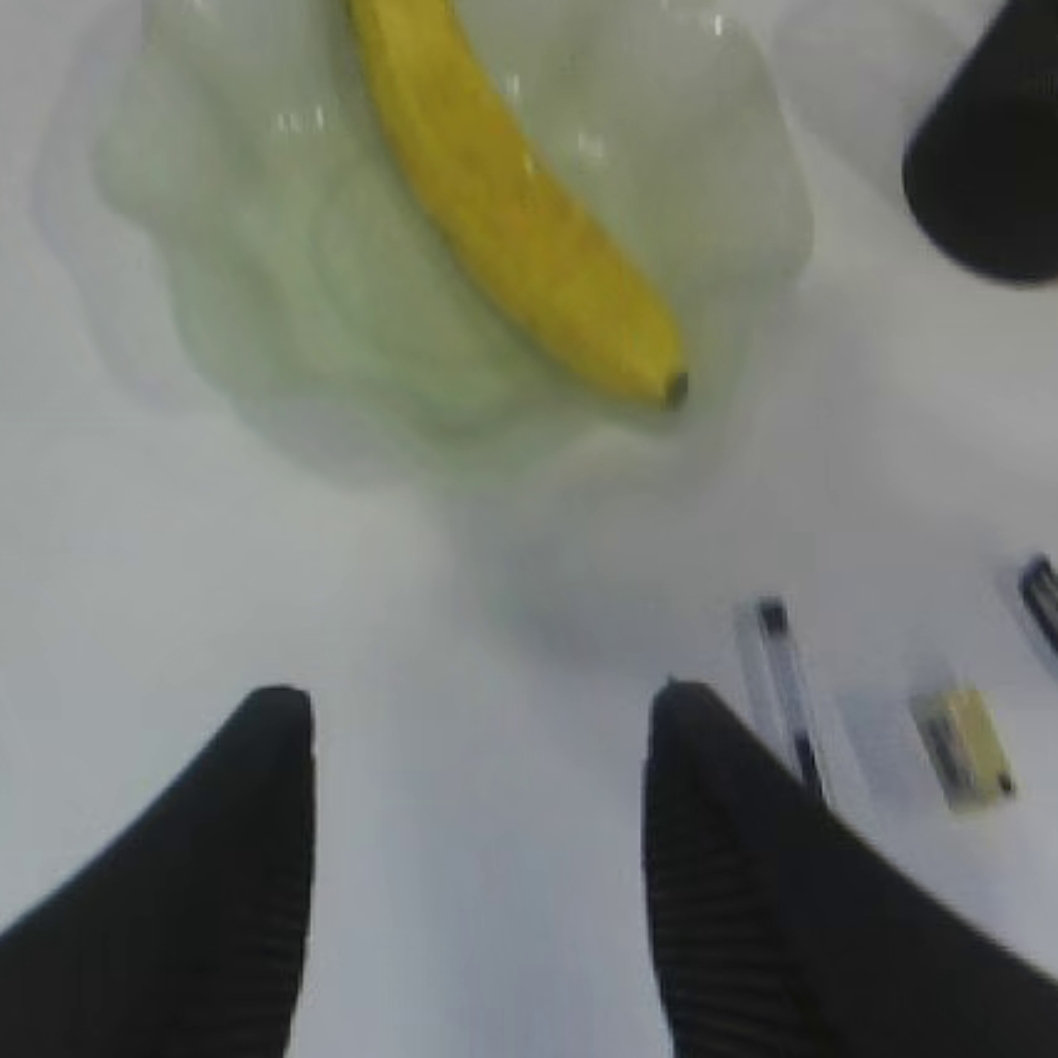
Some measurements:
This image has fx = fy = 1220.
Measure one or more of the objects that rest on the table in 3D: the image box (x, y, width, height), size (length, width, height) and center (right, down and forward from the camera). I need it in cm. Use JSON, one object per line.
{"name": "small yellow block", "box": [911, 685, 105, 125], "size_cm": [3.4, 1.3, 2.2], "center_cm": [12.7, 6.5, 37.8]}

